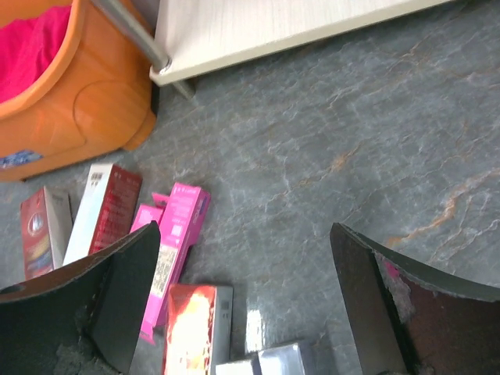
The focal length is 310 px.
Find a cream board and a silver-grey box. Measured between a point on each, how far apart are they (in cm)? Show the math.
Cream board: pixel (207, 35), depth ≈ 38.7 cm
Silver-grey box: pixel (292, 358), depth ≈ 25.1 cm
Gap across the image ≈ 34.7 cm
Depth gap = 38.7 - 25.1 = 13.6 cm
Straight-line distance = √(gap across the image² + depth gap²) = √(34.7² + 13.6²) = 37.3 cm
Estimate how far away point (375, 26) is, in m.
0.373
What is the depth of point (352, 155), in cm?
33.2
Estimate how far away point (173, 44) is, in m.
0.405
